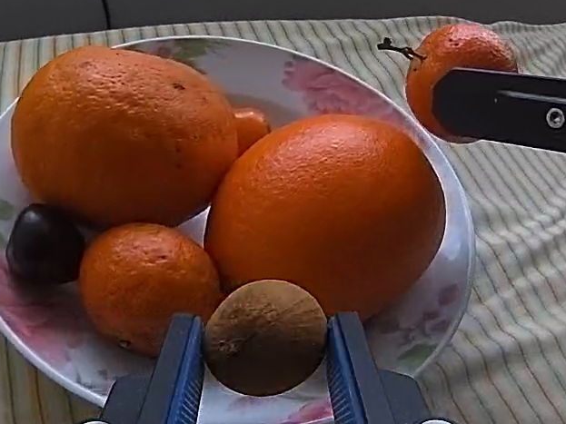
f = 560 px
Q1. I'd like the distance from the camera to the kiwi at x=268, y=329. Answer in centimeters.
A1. Estimated at 11.1 cm.

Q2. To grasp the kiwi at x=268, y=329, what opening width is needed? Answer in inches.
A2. It measures about 1.0 in.

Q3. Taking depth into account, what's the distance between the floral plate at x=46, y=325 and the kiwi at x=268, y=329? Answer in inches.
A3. It comes to 2.9 in.

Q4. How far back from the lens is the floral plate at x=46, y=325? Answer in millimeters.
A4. Depth: 146 mm.

